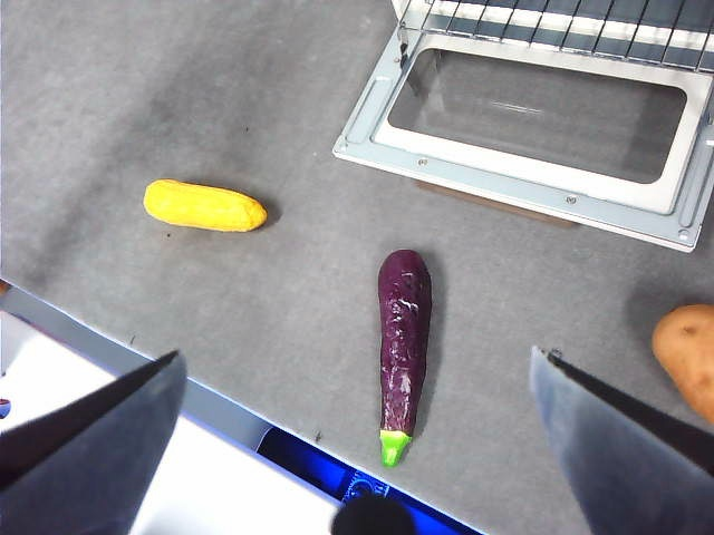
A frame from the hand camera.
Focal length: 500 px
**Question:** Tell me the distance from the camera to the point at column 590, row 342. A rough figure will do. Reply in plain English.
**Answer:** The point at column 590, row 342 sits 38 centimetres from the camera.

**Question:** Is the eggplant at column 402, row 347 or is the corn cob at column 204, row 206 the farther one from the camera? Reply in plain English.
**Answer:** Given the eggplant at column 402, row 347 and the corn cob at column 204, row 206, the farther one from the lens is the corn cob.

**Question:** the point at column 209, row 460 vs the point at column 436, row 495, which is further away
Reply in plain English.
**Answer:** Between the point at column 209, row 460 and the point at column 436, row 495, the greater distance from the camera belongs to the point at column 209, row 460.

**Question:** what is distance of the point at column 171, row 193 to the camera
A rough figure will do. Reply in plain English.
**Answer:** In this image, the depth of the point at column 171, row 193 is roughly 49 centimetres.

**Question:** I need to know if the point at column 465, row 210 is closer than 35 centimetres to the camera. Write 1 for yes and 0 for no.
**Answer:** 0

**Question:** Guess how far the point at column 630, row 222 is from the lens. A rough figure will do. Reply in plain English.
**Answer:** The point at column 630, row 222 appears at a camera distance of 36 centimetres.

